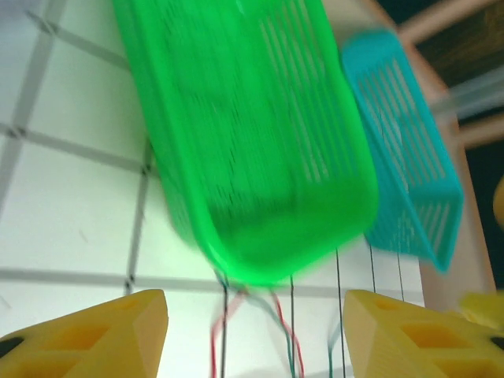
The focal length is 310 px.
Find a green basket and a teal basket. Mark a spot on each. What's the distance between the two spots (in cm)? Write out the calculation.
Green basket: at (263, 157), depth ≈ 39.4 cm
Teal basket: at (417, 222), depth ≈ 41.7 cm
Difference in the image plane ≈ 22.6 cm
Depth difference = 41.7 − 39.4 = 2.3 cm
Total distance = √(difference in the image plane² + depth difference²) = √(22.6² + 2.3²) = 22.7 cm
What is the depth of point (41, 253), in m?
0.220
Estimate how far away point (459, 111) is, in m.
0.697
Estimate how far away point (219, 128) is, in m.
0.356
